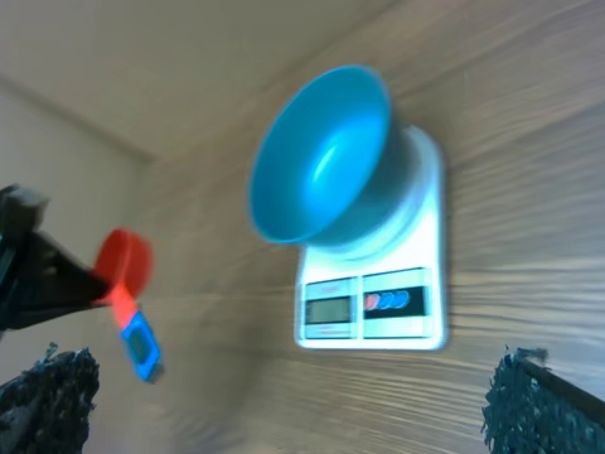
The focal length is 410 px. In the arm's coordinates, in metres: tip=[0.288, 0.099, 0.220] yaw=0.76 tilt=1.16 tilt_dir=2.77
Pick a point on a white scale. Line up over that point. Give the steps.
White scale: at (369, 284)
Going straight down, the gripper lands at: (573, 435)
Error right in the picture ≈ -0.119 m
Error up in the picture ≈ 0.124 m
Picture right, in the arm's axes = (cos(yaw), sin(yaw)) = (cos(0.76), sin(0.76)) = (0.725, 0.689)
Picture up, in the arm's axes = (-sin(yaw), cos(yaw)) = (-0.689, 0.725)
Move = error right × picture right + error up × picture up = -0.119 × (0.725, 0.689) + 0.124 × (-0.689, 0.725) = (-0.172, 0.008) m
Target = tip + move = (0.288, 0.099) + (-0.172, 0.008) = (0.116, 0.107) m
Length of the move = √((-0.172)² + 0.008²) = 0.172 m
Lined up already (within 0.02 m)? 0.172 ≥ 0.02, so no
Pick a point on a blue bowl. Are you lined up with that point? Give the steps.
Blue bowl: at (328, 180)
Going straight down, the gripper lands at: (573, 435)
Error right in the picture ≈ -0.146 m
Error up in the picture ≈ 0.241 m
Picture right, in the arm's axes = (cos(yaw), sin(yaw)) = (cos(0.76), sin(0.76)) = (0.725, 0.689)
Picture up, in the arm's axes = (-sin(yaw), cos(yaw)) = (-0.689, 0.725)
Move = error right × picture right + error up × picture up = -0.146 × (0.725, 0.689) + 0.241 × (-0.689, 0.725) = (-0.272, 0.074) m
Target = tip + move = (0.288, 0.099) + (-0.272, 0.074) = (0.016, 0.173) m
Length of the move = √((-0.272)² + 0.074²) = 0.282 m
Lined up (within 0.02 m)? 0.282 ≥ 0.02, so no
